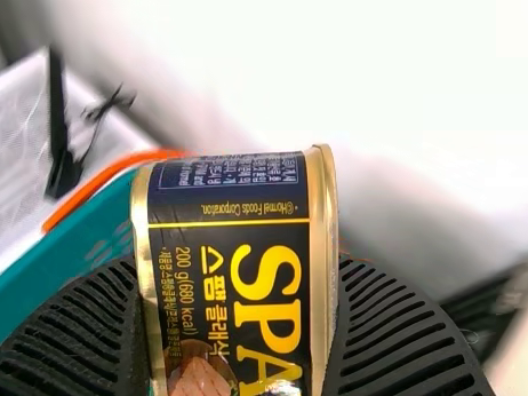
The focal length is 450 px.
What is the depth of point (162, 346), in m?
0.112
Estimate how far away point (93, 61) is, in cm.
67.2
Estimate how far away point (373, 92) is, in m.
0.387
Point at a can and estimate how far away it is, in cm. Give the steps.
Location: (237, 230)
Endpoints: (145, 318), (336, 305)
Size in pixels = sqrt((336 - 145)^2 + (318 - 305)^2) = 191 px
Physical size: about 4.7 cm
Distance from the camera = focal length * physical size / size in pixels = 450 * 4.7 / 191 = 11.1 cm
